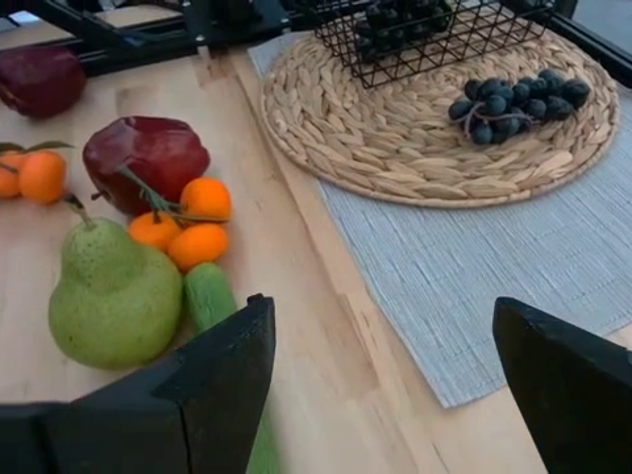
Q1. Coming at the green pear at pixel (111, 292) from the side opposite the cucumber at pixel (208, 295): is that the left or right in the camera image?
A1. Left

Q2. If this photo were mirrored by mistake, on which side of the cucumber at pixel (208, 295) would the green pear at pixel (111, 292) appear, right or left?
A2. Right

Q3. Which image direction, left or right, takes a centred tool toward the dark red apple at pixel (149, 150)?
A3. Left

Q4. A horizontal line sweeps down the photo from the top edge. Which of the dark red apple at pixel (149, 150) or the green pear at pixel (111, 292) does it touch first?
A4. The dark red apple

